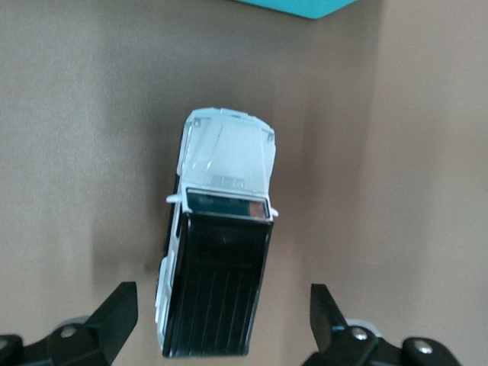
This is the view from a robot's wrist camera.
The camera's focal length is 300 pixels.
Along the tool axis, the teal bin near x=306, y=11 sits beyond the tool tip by 2 centimeters.
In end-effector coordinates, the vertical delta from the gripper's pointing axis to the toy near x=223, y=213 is 5 centimeters up.
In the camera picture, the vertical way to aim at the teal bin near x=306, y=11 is up.
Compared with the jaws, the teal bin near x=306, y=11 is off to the right.
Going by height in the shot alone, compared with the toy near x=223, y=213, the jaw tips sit lower.
